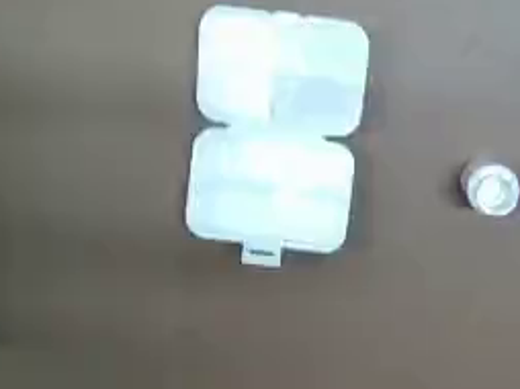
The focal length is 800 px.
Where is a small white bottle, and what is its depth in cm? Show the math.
Pixel: (492, 189)
Edges: (490, 162), (490, 215)
Size in pixels = 215 - 162 = 53 px
True size ~ 3.4 cm
Distance from the camera = focal length * true size / size in pixels = 800 * 3.4 / 53 = 51.3 cm
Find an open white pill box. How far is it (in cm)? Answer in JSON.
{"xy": [273, 132], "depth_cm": 53.1}
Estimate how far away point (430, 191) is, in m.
0.557
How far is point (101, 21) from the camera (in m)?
0.527
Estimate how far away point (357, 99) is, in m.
0.522
